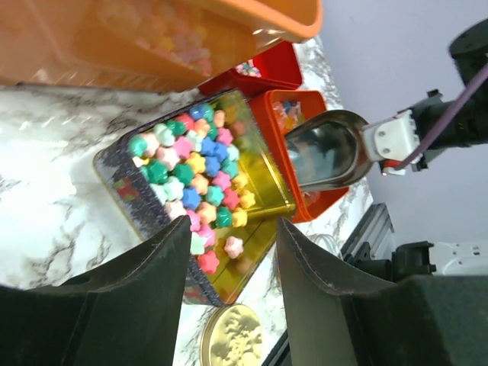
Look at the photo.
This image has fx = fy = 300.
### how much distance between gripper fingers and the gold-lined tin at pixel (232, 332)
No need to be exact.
approx 0.21 metres

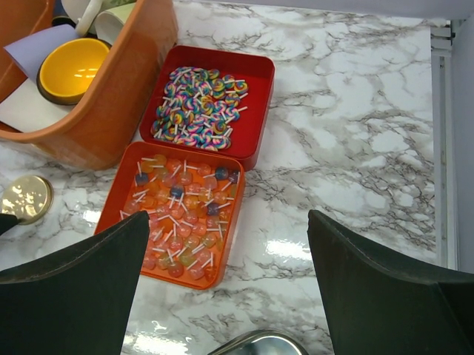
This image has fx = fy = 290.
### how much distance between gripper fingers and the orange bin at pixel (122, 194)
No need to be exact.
approx 0.35 metres

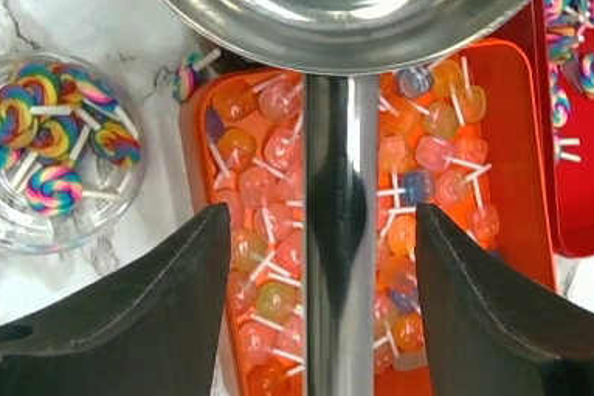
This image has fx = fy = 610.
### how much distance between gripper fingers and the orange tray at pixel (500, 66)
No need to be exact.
approx 0.23 metres

